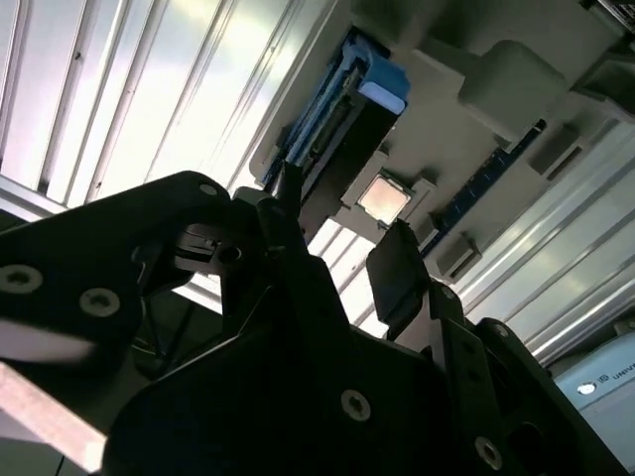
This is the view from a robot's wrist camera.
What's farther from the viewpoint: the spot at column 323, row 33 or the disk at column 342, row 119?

spot at column 323, row 33

